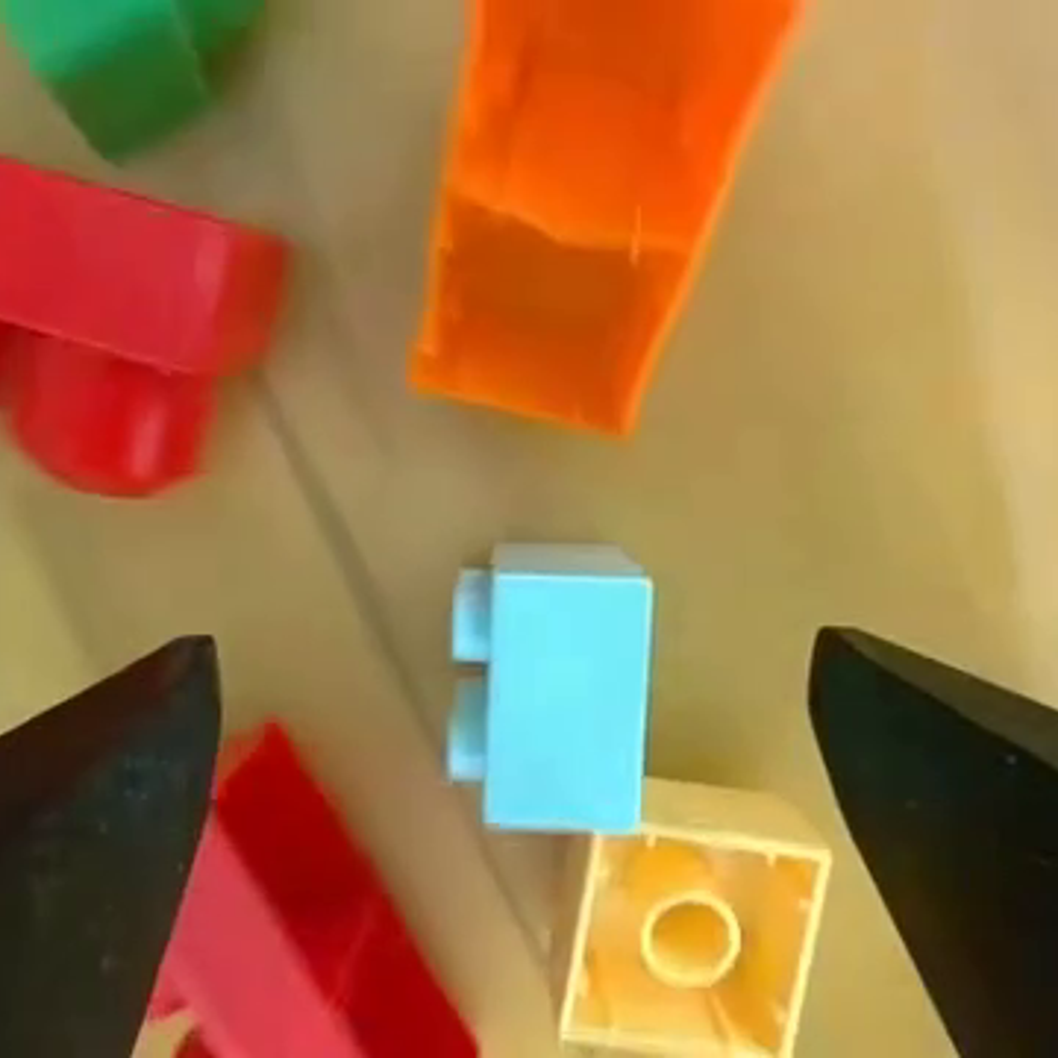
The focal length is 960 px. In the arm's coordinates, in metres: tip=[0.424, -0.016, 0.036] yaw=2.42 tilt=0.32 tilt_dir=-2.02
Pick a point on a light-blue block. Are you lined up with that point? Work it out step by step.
Light-blue block: pixel (553, 612)
Spot straight below the gripper: (538, 680)
Gap right in the picture ≈ 0.001 m
Gap up in the picture ≈ 0.008 m
Picture right, in the arm's axes = (cos(yaw), sin(yaw)) = (cos(2.42), sin(2.42)) = (-0.751, 0.661)
Picture up, in the arm's axes = (-sin(yaw), cos(yaw)) = (-0.661, -0.751)
Move = gap right × picture right + gap up × picture up = 0.001 × (-0.751, 0.661) + 0.008 × (-0.661, -0.751) = (-0.006, -0.005) m
Goal = tip + move = (0.424, -0.016) + (-0.006, -0.005) = (0.418, -0.021) m
Distance to move = √((-0.006)² + (-0.005)²) = 0.008 m
Lined up (within 0.02 m)? 0.008 < 0.02, so yes
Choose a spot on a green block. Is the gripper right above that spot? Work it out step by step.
Green block: pixel (130, 57)
Spot straight below the gripper: (538, 680)
Gap right in the picture ≈ -0.050 m
Gap up in the picture ≈ 0.075 m
Picture right, in the arm's axes = (cos(yaw), sin(yaw)) = (cos(2.42), sin(2.42)) = (-0.751, 0.661)
Picture up, in the arm's axes = (-sin(yaw), cos(yaw)) = (-0.661, -0.751)
Move = gap right × picture right + gap up × picture up = -0.050 × (-0.751, 0.661) + 0.075 × (-0.661, -0.751) = (-0.012, -0.089) m
Goal = tip + move = (0.424, -0.016) + (-0.012, -0.089) = (0.412, -0.105) m
Distance to move = √((-0.012)² + (-0.089)²) = 0.090 m
Lined up (within 0.02 m)? 0.090 ≥ 0.02, so no
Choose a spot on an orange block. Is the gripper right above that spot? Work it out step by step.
Orange block: pixel (612, 89)
Spot straight below the gripper: (538, 680)
Gap right in the picture ≈ 0.008 m
Gap up in the picture ≈ 0.065 m
Picture right, in the arm's axes = (cos(yaw), sin(yaw)) = (cos(2.42), sin(2.42)) = (-0.751, 0.661)
Picture up, in the arm's axes = (-sin(yaw), cos(yaw)) = (-0.661, -0.751)
Move = gap right × picture right + gap up × picture up = 0.008 × (-0.751, 0.661) + 0.065 × (-0.661, -0.751) = (-0.049, -0.044) m
Goal = tip + move = (0.424, -0.016) + (-0.049, -0.044) = (0.375, -0.060) m
Distance to move = √((-0.049)² + (-0.044)²) = 0.066 m
Lined up (within 0.02 m)? 0.066 ≥ 0.02, so no
